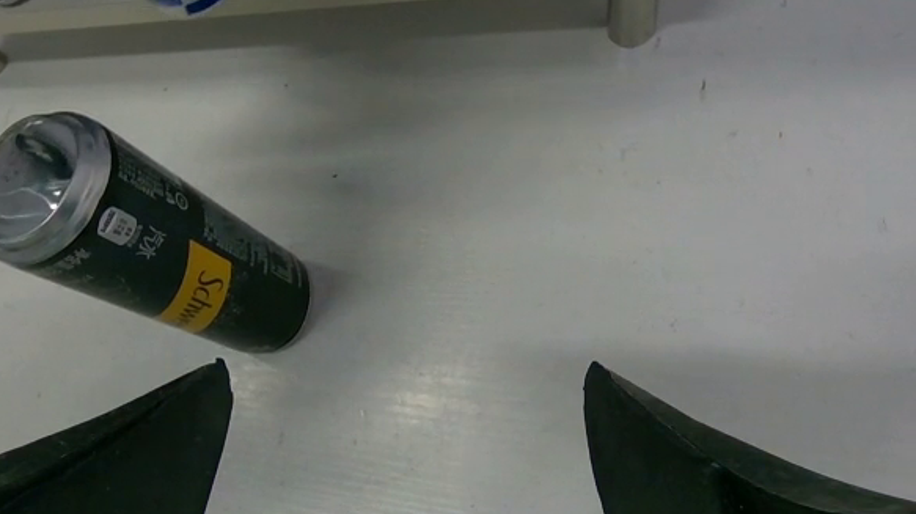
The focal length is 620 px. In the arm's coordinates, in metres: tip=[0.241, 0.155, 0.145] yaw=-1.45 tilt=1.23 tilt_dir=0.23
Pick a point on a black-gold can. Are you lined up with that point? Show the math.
Black-gold can: at (76, 208)
Going straight down, the gripper lands at: (508, 447)
Gap right in the image ≈ -0.105 m
Gap up in the image ≈ 0.059 m
Image right, in the arm's axes = (cos(yaw), sin(yaw)) = (cos(-1.45), sin(-1.45)) = (0.121, -0.993)
Image up, in the arm's axes = (-sin(yaw), cos(yaw)) = (0.993, 0.121)
Move = gap right × image right + gap up × image up = -0.105 × (0.121, -0.993) + 0.059 × (0.993, 0.121) = (0.046, 0.111) m
Goal = tip + move = (0.241, 0.155) + (0.046, 0.111) = (0.287, 0.266) m
Length of the move = √(0.046² + 0.111²) = 0.120 m
Lined up (within 0.02 m)? 0.120 ≥ 0.02, so no
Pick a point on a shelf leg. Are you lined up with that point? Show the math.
Shelf leg: at (630, 2)
Going straight down, the gripper lands at: (508, 447)
Gap right in the image ≈ 0.073 m
Gap up in the image ≈ 0.201 m
Image right, in the arm's axes = (cos(yaw), sin(yaw)) = (cos(-1.45), sin(-1.45)) = (0.121, -0.993)
Image up, in the arm's axes = (-sin(yaw), cos(yaw)) = (0.993, 0.121)
Move = gap right × image right + gap up × image up = 0.073 × (0.121, -0.993) + 0.201 × (0.993, 0.121) = (0.208, -0.048) m
Goal = tip + move = (0.241, 0.155) + (0.208, -0.048) = (0.449, 0.107) m
Length of the move = √(0.208² + (-0.048)²) = 0.213 m
Lined up (within 0.02 m)? 0.213 ≥ 0.02, so no
